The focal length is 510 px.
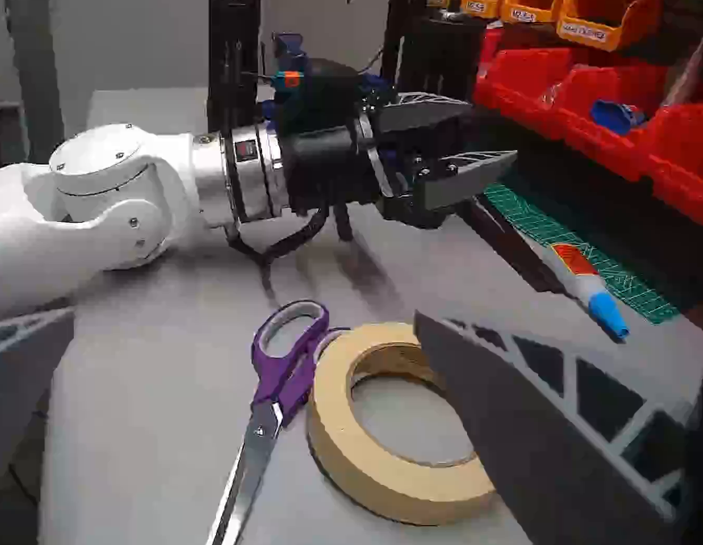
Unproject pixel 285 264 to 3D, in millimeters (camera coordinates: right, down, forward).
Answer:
(-53, -4, 436)

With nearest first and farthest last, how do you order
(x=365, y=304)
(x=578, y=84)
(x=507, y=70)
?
(x=365, y=304) → (x=578, y=84) → (x=507, y=70)

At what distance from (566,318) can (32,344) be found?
40.7 centimetres

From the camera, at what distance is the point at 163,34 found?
6.860 feet

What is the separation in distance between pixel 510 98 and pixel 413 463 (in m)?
0.417

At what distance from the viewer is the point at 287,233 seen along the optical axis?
1.578ft

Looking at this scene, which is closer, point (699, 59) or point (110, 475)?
point (110, 475)

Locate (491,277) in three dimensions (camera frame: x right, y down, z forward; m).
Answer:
(0.121, 0.005, 0.461)

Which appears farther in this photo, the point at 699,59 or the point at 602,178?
the point at 602,178

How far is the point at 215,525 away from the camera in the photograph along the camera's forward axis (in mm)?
244

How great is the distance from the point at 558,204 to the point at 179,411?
471mm

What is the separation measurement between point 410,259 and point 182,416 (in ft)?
0.814

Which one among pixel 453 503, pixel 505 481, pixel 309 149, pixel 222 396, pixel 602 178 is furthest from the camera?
pixel 602 178

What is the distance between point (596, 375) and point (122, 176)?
12.76 inches

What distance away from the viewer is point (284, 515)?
0.259 metres

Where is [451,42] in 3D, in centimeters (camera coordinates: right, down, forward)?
(9.0, -19.1, 42.1)

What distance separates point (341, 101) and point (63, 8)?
2179 millimetres

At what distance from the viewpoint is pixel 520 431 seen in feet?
0.285

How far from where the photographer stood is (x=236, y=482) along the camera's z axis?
266mm

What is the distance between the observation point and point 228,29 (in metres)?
0.498

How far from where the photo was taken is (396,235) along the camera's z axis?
1.635 feet

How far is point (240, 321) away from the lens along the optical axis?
37.1 centimetres
